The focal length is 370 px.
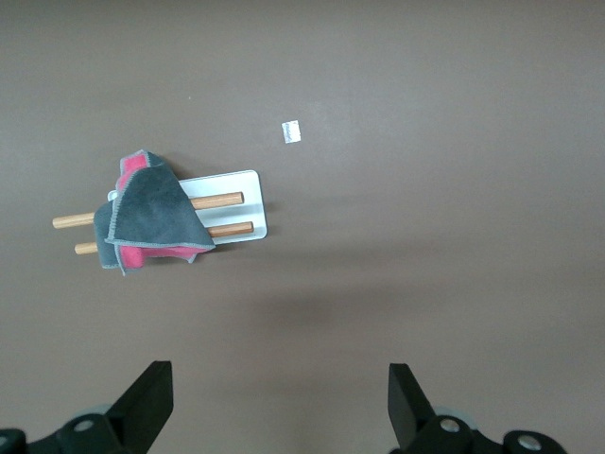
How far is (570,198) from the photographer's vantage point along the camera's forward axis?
1.766ft

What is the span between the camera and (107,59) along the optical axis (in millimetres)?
545

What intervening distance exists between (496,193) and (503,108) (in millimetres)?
123

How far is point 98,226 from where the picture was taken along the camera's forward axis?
0.438 metres

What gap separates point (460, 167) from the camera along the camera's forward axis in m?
0.541

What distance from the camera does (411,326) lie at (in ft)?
1.896

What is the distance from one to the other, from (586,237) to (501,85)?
0.261 metres

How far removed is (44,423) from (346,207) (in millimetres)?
641

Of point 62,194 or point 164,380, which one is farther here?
point 62,194

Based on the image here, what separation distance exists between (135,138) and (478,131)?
20.26 inches

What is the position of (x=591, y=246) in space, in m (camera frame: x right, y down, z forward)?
(0.430, 0.023, 0.546)

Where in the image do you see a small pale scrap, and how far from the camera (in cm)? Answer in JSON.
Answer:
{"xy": [291, 133], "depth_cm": 54.6}

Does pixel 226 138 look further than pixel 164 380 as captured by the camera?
Yes

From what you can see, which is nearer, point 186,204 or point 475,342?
point 186,204

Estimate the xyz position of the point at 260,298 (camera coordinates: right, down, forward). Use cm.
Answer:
(-7.2, 10.7, 58.4)

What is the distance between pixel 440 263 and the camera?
0.562m

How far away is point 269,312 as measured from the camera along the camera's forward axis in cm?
58.7

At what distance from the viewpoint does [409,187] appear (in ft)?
1.800
